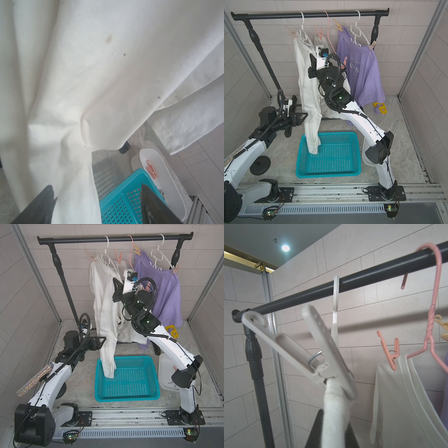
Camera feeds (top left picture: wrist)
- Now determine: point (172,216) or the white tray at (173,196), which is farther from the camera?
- The white tray at (173,196)
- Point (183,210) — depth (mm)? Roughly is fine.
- 476 mm
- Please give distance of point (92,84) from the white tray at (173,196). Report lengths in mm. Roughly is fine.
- 594 mm
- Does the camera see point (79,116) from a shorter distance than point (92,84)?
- Nope
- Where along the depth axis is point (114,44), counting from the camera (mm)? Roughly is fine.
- 120 mm
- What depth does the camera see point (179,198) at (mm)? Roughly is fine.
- 508 mm
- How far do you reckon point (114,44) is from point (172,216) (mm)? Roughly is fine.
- 124 mm
